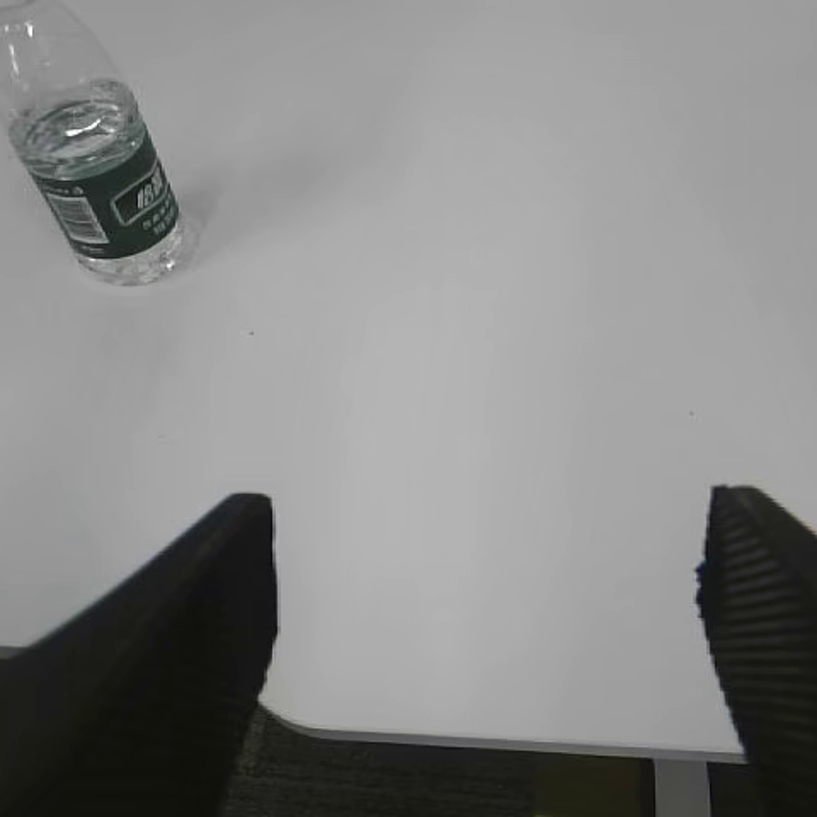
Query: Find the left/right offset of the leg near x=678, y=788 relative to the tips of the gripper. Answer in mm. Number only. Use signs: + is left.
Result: -83
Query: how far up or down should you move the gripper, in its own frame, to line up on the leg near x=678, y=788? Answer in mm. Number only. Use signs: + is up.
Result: -245
